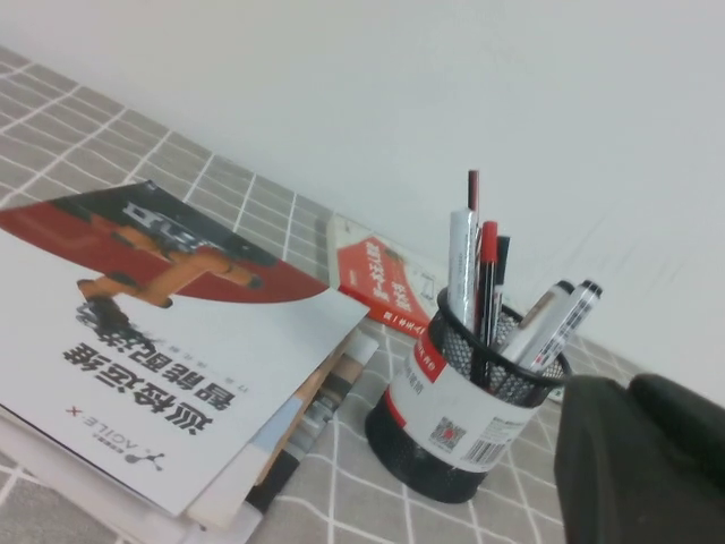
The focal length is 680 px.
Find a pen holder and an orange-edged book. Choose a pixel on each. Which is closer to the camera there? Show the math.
Pen holder: pixel (438, 430), depth ≈ 39.3 cm
Orange-edged book: pixel (374, 271), depth ≈ 63.4 cm
Depths: 39.3 < 63.4
Closer: pen holder
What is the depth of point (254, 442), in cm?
33.8
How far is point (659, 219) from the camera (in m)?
0.790
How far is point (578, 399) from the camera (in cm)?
10.8
